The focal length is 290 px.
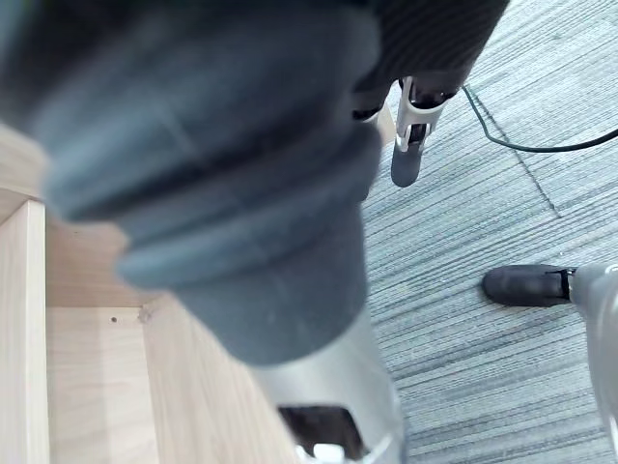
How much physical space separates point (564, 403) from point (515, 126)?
48.1cm

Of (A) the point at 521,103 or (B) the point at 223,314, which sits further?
(A) the point at 521,103

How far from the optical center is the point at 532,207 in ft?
1.678

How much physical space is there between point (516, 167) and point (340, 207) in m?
0.617

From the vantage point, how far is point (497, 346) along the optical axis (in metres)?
0.491

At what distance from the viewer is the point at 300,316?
80 mm

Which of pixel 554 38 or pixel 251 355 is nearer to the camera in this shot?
pixel 251 355

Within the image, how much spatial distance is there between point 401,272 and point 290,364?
1.747ft

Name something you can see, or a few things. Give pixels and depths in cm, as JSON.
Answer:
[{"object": "carpet", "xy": [463, 339], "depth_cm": 51.3}]

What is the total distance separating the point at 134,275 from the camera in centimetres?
7.5

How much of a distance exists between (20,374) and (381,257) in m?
0.549

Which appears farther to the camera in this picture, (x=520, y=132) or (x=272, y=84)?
(x=520, y=132)

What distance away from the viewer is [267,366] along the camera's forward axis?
8.4 centimetres

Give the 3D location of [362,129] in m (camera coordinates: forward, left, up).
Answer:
(0.066, -0.014, 0.026)

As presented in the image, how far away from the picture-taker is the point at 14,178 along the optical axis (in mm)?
314

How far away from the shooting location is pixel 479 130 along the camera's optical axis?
0.572 meters

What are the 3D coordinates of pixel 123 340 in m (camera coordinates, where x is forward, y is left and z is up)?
(0.685, 0.419, -0.229)

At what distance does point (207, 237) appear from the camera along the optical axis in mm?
70
